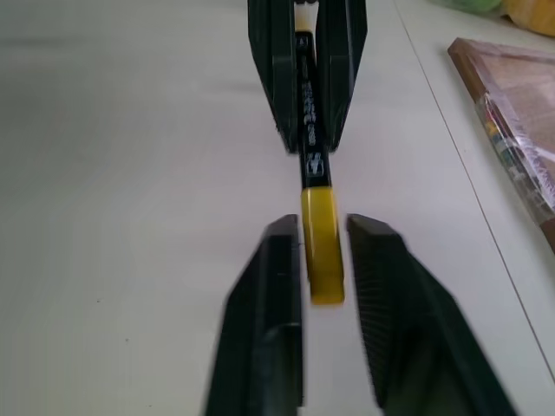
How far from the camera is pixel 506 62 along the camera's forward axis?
1.209ft

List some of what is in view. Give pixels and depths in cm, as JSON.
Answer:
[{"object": "yellow cap", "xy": [320, 243], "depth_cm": 9.3}]

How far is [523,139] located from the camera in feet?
1.008

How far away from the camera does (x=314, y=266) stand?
9.2cm

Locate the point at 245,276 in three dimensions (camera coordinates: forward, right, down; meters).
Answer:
(0.073, -0.006, 0.015)

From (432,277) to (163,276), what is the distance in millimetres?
150

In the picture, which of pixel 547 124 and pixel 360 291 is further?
pixel 547 124

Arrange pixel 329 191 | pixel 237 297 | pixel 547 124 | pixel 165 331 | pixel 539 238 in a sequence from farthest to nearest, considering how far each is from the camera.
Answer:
1. pixel 547 124
2. pixel 539 238
3. pixel 165 331
4. pixel 329 191
5. pixel 237 297

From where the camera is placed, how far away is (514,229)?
0.893 ft

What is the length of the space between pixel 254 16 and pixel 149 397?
0.165m

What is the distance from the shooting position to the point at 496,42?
1.333 feet

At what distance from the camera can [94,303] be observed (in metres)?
0.172

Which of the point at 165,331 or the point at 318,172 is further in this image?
the point at 165,331

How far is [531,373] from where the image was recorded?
0.218m

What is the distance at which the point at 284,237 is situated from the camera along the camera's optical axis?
0.080m

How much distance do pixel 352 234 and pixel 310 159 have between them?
0.093 feet

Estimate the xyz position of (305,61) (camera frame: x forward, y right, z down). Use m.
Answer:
(0.109, 0.010, -0.046)

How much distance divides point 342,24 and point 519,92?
36.1 centimetres
